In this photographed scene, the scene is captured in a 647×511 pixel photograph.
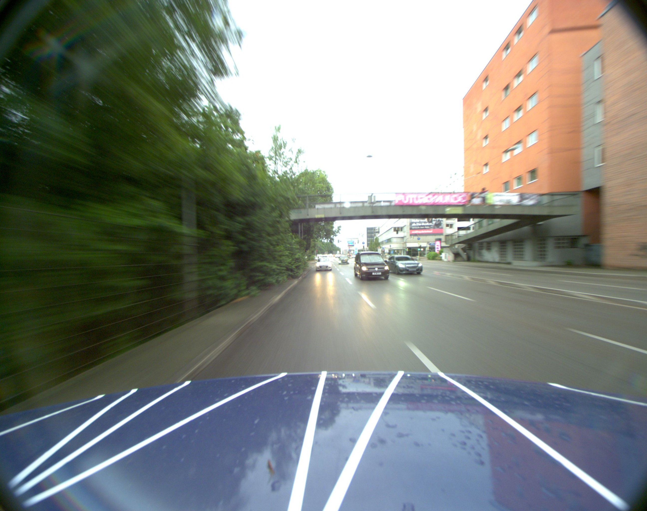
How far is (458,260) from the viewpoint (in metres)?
37.9

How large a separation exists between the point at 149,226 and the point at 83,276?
1207 mm

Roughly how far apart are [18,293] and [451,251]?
4455cm

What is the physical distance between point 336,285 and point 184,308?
8175 millimetres

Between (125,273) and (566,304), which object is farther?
(566,304)

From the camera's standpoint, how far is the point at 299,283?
14.7 m

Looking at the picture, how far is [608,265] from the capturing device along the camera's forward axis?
1698 centimetres

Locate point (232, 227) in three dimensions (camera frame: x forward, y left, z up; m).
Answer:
(6.35, 2.57, 0.84)

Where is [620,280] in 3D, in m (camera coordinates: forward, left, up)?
(12.48, -16.27, -1.21)

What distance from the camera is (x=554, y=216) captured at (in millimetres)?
19593

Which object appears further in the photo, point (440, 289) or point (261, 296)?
point (440, 289)

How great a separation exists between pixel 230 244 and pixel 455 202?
17867mm

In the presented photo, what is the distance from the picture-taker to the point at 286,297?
31.8 feet

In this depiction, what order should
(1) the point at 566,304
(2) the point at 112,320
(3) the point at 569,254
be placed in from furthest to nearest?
(3) the point at 569,254 → (1) the point at 566,304 → (2) the point at 112,320

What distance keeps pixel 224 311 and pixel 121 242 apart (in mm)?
3547

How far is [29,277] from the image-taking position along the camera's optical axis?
8.50 feet

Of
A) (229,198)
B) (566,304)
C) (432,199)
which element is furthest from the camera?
(432,199)

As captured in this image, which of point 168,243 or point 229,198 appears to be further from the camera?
point 229,198

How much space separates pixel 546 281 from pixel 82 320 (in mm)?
17422

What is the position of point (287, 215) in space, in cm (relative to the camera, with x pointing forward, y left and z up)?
(1213, 199, 227)

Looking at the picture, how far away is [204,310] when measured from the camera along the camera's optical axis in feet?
19.5

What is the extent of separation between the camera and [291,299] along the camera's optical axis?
30.6ft

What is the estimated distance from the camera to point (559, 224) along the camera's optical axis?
22.3 meters
